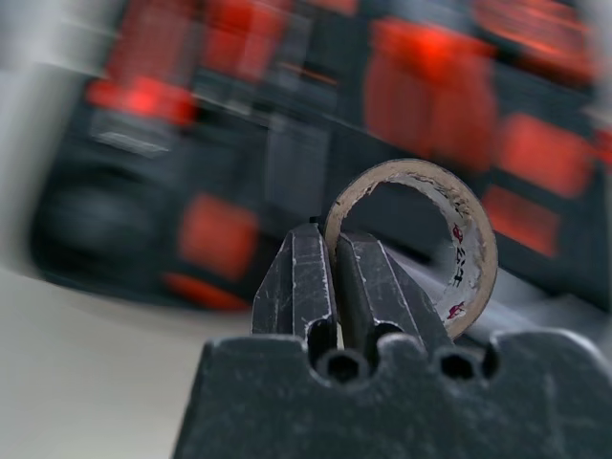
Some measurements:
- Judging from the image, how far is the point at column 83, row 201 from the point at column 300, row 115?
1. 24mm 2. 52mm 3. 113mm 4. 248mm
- 3
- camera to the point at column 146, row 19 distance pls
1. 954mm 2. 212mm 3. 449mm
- 2
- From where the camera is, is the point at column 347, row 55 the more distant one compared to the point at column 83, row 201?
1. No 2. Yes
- 2
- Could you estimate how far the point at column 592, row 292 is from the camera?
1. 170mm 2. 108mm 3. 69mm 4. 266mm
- 1
